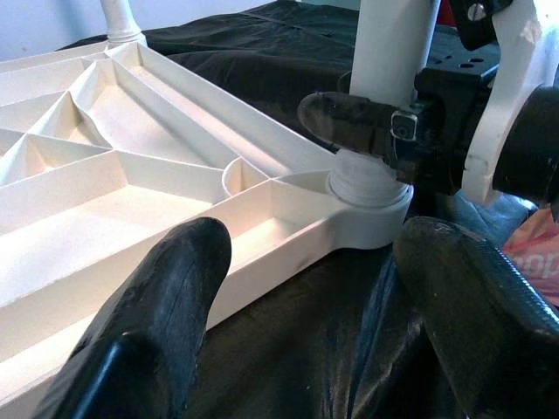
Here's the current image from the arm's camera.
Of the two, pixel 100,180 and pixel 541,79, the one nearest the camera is pixel 541,79.
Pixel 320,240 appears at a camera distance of 0.201 metres.
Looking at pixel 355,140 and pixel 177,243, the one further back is pixel 355,140.
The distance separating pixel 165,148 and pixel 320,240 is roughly 0.164 metres.
